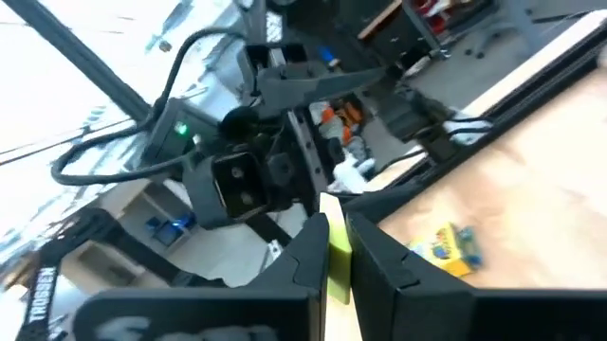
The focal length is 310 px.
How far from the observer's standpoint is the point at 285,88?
197 mm

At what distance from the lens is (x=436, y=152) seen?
54.5cm

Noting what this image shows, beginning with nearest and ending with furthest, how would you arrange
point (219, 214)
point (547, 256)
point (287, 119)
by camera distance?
point (219, 214)
point (287, 119)
point (547, 256)

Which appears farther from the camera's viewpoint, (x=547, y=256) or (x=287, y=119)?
(x=547, y=256)

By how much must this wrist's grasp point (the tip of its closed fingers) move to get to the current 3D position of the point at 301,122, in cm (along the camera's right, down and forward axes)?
(-1.3, -5.5, 11.9)

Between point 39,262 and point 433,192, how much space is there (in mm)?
726

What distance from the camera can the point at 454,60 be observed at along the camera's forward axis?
3.479 meters

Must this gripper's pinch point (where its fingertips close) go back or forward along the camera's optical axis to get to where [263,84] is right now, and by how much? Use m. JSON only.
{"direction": "forward", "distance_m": 0.092}

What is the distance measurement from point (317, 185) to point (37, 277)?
0.616 meters

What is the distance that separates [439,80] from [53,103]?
13.333 ft

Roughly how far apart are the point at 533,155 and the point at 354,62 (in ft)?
0.976

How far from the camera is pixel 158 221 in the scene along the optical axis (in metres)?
4.255

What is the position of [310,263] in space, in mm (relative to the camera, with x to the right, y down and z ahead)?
(1, 20, 68)

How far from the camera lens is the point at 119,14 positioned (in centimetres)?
344.7

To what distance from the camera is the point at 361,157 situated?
2882mm

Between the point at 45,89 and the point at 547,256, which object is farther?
the point at 45,89

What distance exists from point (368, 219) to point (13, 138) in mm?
3621

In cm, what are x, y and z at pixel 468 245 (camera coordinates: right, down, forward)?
(20.8, 9.4, 38.9)

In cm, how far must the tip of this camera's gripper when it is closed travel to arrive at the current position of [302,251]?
3.7

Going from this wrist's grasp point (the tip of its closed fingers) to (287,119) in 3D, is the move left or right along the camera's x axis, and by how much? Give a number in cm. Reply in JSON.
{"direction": "left", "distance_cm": 2.3}

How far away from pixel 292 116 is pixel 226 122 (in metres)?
0.089

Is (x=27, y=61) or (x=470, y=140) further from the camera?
(x=27, y=61)

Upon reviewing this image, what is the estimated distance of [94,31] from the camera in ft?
11.170

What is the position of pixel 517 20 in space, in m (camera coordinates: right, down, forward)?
(1.679, -1.205, 2.402)

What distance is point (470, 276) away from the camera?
0.362m

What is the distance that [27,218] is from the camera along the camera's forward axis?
295.8cm

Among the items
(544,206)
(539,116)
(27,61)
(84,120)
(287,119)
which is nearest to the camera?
(287,119)
